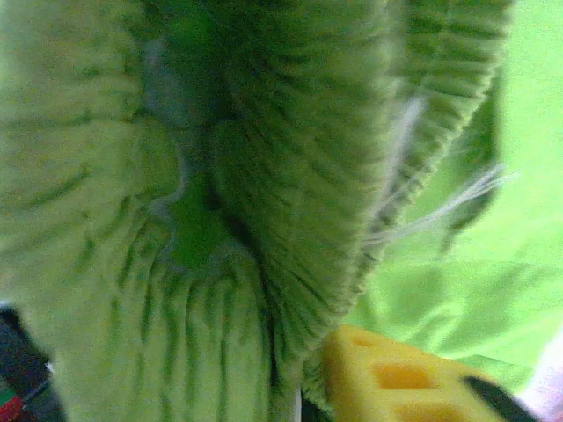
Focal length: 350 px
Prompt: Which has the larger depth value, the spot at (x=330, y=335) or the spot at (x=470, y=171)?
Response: spot at (x=470, y=171)

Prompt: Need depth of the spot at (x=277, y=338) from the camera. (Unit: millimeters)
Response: 80

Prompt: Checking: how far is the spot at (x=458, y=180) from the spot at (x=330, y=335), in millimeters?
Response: 112

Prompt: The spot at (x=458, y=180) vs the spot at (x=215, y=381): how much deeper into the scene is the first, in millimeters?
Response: 93

